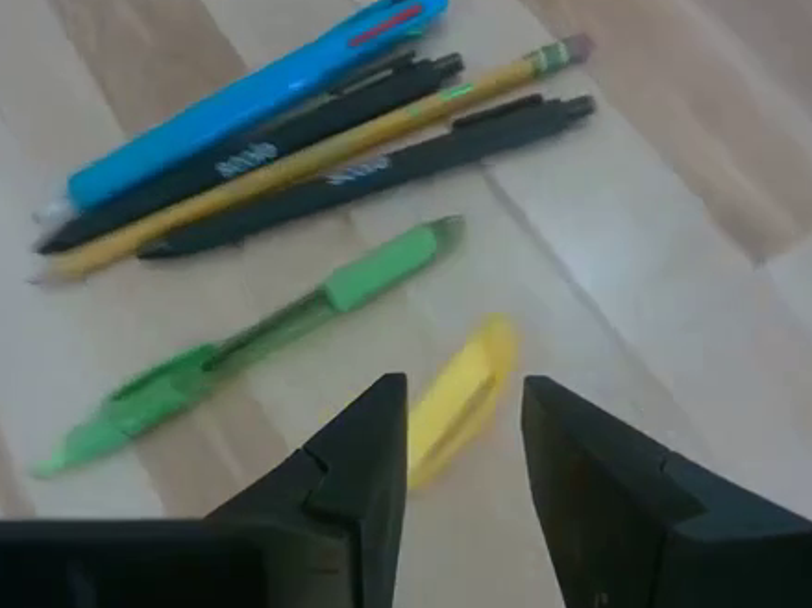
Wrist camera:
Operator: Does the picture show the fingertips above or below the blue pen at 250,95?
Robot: below
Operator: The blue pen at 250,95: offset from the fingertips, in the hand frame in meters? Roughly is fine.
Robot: 0.06 meters to the left / 0.05 meters up / 0.10 meters forward
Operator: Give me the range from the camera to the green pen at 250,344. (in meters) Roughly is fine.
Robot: 0.17 meters
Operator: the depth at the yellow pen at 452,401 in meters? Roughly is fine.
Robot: 0.16 meters
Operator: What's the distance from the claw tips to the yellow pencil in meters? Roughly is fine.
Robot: 0.11 meters
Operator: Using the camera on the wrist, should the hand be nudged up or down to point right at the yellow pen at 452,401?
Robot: down
